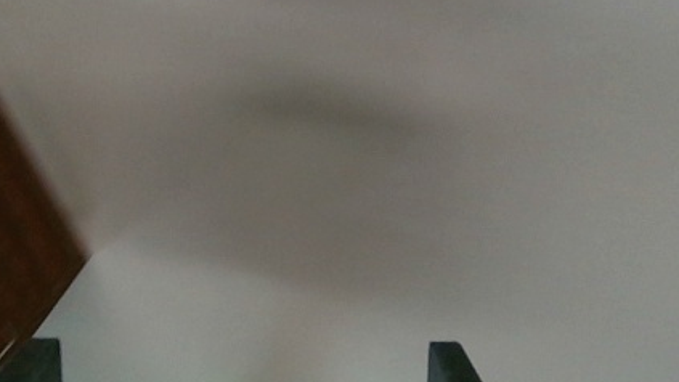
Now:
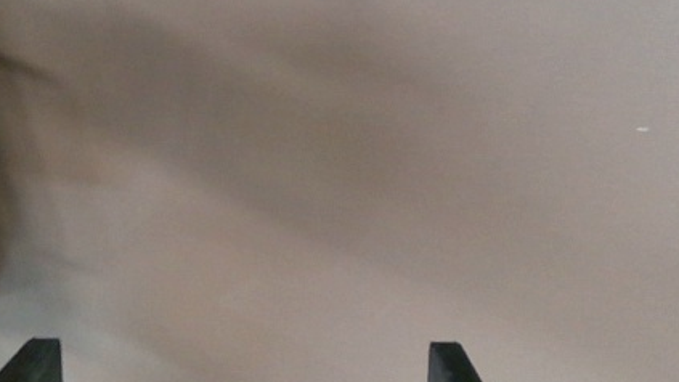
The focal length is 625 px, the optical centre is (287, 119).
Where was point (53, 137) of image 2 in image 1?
[116, 60]
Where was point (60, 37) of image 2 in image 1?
out of view
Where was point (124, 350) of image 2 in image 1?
[224, 282]
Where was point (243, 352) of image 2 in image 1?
[339, 248]
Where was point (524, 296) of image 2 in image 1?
[600, 96]
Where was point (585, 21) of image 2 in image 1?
out of view
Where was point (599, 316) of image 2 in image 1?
out of view
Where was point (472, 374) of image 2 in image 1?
on the gripper
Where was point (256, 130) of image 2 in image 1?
out of view
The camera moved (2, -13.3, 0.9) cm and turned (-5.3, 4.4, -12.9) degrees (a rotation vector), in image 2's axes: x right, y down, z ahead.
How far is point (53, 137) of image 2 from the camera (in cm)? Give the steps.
Same point in image 1: (116, 60)
Lens distortion: small
Corrected for the turn = (116, 60) rotated by (5.3, -4.4, 12.9) degrees = (85, -45)
Shift in y = -45 − 137 = -182 px
Pixels from centre = -45 − 119 = -164 px
Depth = (focal length × move down − pixels from centre × move ahead) / shift = (625 × (-13.3) − (-164) × 0.9) / (-182) = (-8312.5 − (-147.6)) / (-182) = -8164.9 / (-182) = 44.9 cm
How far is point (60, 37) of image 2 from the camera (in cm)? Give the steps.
Same point in image 1: out of view, so can't triangulate
Depth by eye ≈ 40.5 cm
